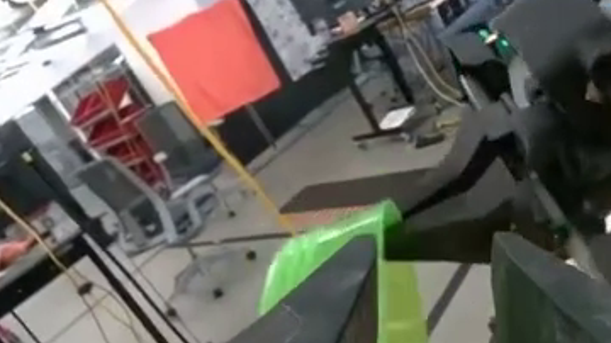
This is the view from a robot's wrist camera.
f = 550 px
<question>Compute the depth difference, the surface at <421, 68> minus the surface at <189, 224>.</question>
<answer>~0.81 meters</answer>
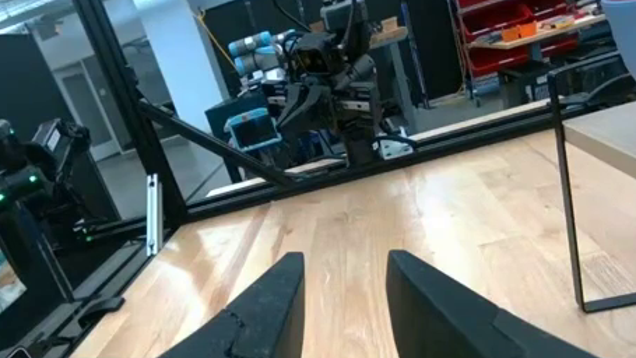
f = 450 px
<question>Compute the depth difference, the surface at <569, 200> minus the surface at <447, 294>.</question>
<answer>~0.24 meters</answer>
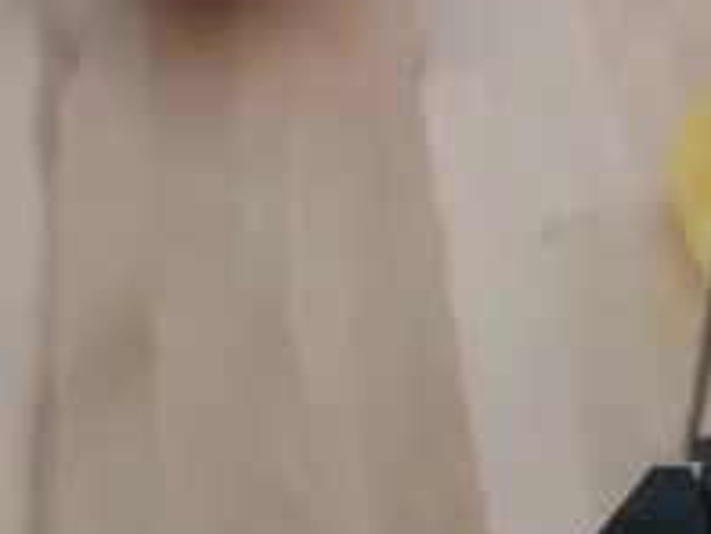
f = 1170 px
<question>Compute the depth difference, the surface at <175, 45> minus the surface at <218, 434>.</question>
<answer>~0.12 meters</answer>
